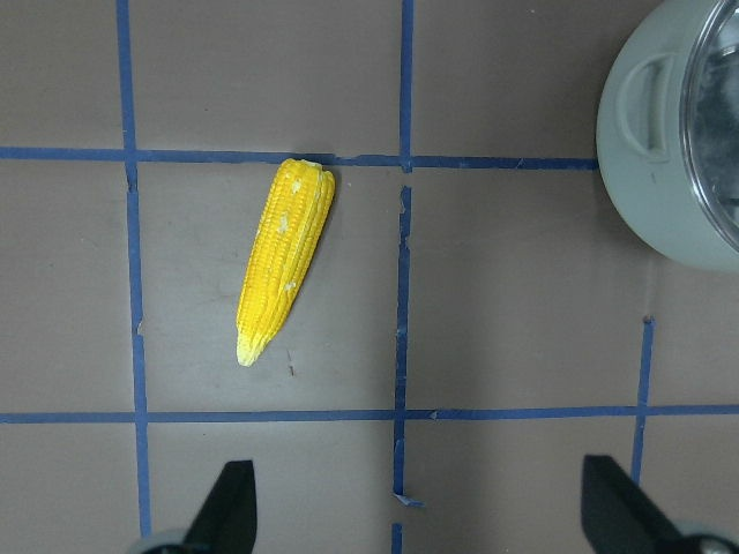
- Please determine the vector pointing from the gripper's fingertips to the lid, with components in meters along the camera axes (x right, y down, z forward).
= [0.218, -0.197, 0.207]
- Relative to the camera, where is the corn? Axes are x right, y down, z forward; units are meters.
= [-0.060, -0.068, 0.438]
